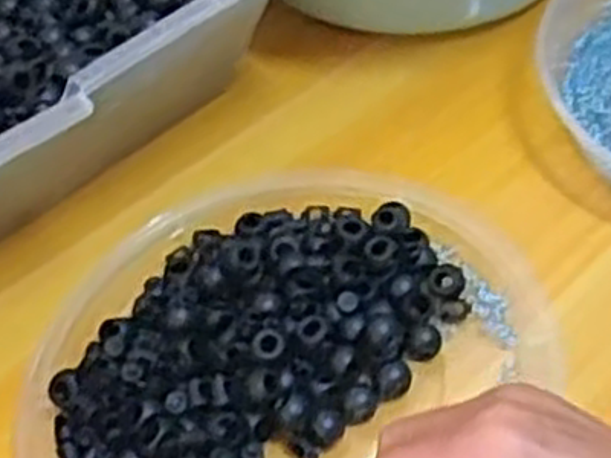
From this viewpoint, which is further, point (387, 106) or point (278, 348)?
point (387, 106)

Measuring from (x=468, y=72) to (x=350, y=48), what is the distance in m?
0.074

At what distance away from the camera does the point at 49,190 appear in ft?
1.939

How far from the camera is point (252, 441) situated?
1.510 feet

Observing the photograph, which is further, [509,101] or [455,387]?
[509,101]

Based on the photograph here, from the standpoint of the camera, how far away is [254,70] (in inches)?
24.87

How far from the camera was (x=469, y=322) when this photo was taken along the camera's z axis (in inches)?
19.40

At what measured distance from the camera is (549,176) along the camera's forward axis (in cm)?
55.0

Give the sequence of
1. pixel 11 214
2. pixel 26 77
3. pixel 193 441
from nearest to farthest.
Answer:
pixel 193 441, pixel 26 77, pixel 11 214

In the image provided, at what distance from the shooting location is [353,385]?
472 mm

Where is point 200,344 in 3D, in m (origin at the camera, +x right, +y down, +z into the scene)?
(-0.045, 0.050, 0.478)

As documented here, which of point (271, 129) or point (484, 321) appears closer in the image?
point (484, 321)

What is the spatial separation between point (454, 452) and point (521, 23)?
374 millimetres

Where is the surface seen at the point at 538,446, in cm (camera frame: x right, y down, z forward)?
(6.7, 6.3, 30.1)

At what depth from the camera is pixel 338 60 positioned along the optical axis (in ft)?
2.062

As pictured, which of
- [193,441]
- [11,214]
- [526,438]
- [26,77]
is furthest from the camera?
[11,214]

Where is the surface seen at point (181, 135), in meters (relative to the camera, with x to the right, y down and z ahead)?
(-0.069, -0.053, 0.602)

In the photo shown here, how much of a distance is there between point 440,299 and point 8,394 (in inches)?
8.10

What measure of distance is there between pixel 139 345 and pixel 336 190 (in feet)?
0.421

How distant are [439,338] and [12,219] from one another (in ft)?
0.806

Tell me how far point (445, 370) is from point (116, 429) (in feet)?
0.479

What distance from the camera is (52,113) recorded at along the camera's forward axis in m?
0.453

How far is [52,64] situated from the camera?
0.535m
